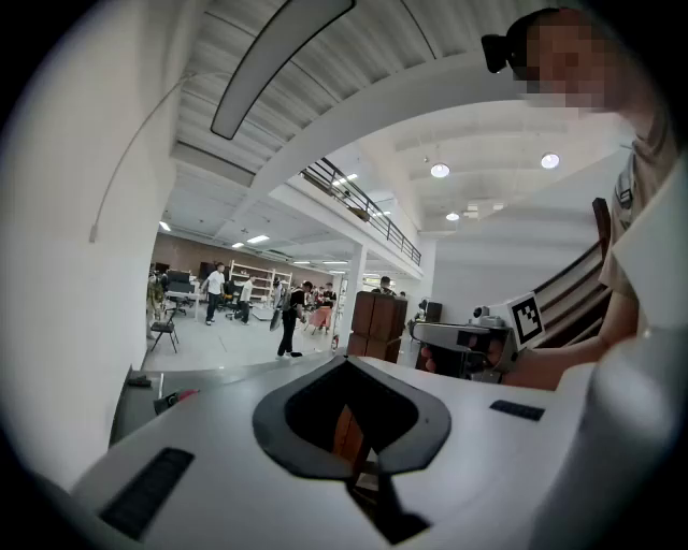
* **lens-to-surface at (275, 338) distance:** 4.1 m
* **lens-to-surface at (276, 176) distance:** 1.5 m
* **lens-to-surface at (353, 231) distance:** 3.4 m
